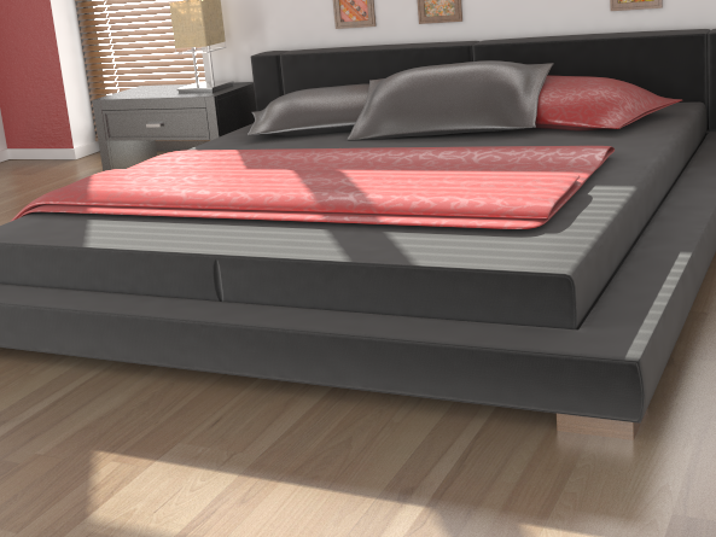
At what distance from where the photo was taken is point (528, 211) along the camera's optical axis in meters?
2.76

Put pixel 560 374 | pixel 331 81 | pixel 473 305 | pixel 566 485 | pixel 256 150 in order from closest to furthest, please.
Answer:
pixel 566 485, pixel 560 374, pixel 473 305, pixel 256 150, pixel 331 81

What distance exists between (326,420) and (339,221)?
63cm

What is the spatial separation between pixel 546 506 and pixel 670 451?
33 cm

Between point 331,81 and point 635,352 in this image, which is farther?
point 331,81

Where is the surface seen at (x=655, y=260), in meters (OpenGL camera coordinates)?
(0.76, 0.02, -2.81)

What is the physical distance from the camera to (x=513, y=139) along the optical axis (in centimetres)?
382

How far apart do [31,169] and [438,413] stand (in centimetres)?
391

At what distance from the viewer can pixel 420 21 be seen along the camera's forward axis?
473cm

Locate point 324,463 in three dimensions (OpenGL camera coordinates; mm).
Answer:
(-73, -415, -2302)

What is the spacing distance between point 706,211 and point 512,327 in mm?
1038

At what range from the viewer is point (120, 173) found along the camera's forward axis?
3.64 meters

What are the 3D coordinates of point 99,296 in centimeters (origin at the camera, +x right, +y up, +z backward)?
(-71, -8, -292)

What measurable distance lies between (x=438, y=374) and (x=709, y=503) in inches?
24.4

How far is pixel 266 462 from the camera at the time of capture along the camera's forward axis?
7.63 ft

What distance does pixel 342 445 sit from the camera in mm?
2374

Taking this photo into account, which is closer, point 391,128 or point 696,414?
point 696,414

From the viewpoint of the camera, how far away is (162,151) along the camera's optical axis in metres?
5.91

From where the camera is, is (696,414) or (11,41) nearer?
(696,414)

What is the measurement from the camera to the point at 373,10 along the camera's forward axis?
4.80 meters

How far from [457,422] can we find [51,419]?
1.00 metres

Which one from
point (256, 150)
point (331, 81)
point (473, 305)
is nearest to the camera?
point (473, 305)

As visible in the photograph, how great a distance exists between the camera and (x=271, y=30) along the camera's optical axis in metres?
5.06
